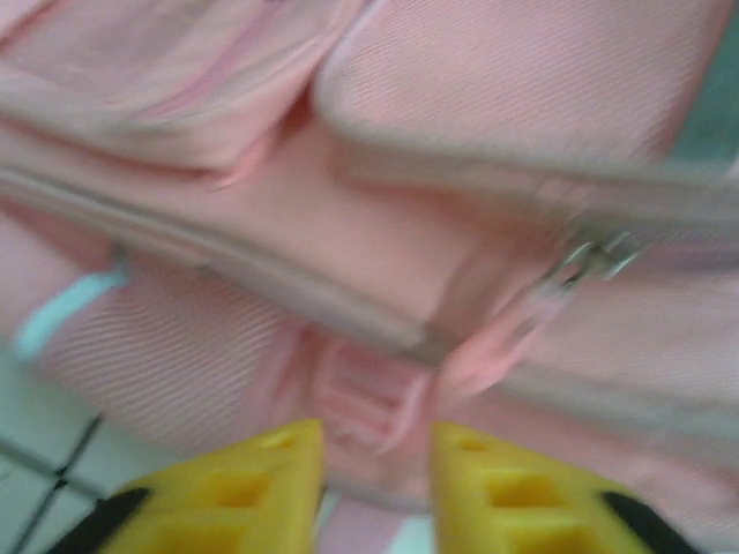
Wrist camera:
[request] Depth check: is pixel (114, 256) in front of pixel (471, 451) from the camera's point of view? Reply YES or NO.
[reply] NO
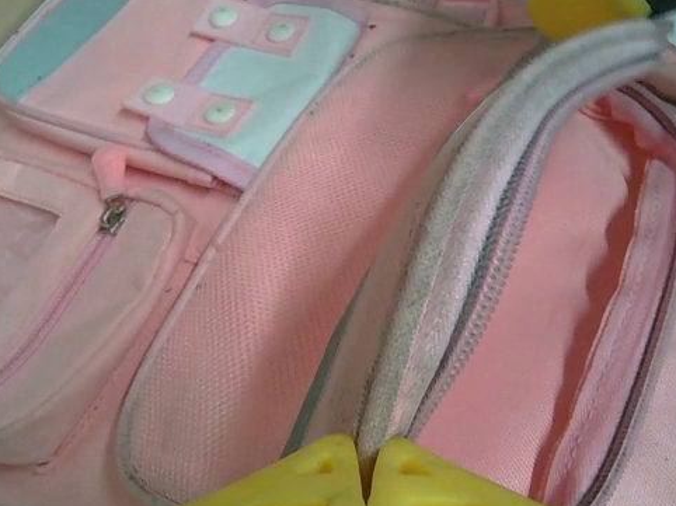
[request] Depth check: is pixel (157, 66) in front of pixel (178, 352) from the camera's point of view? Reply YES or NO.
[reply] NO
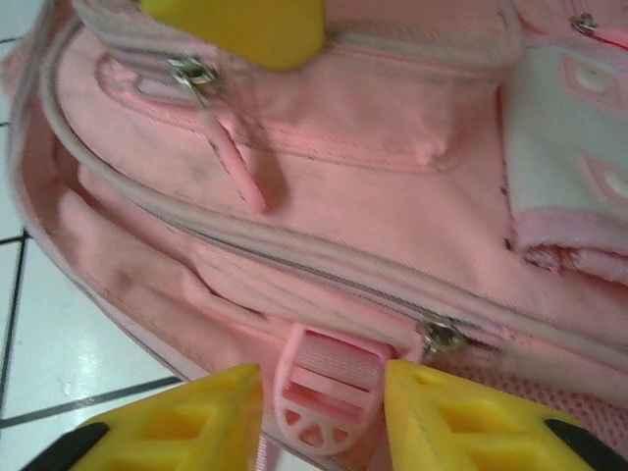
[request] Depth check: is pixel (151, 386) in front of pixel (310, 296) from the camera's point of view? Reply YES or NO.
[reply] NO
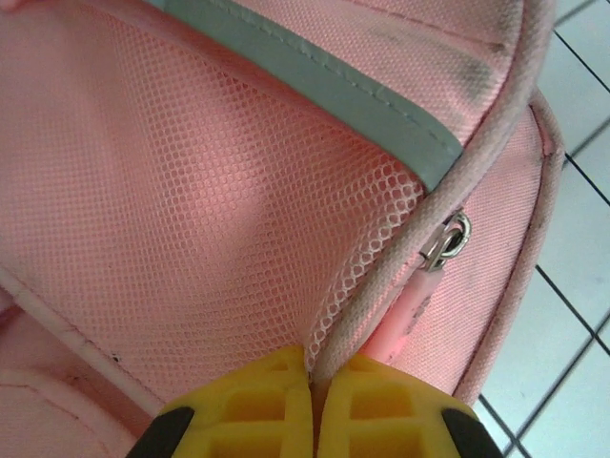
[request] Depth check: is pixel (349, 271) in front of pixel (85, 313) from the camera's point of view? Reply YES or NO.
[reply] YES
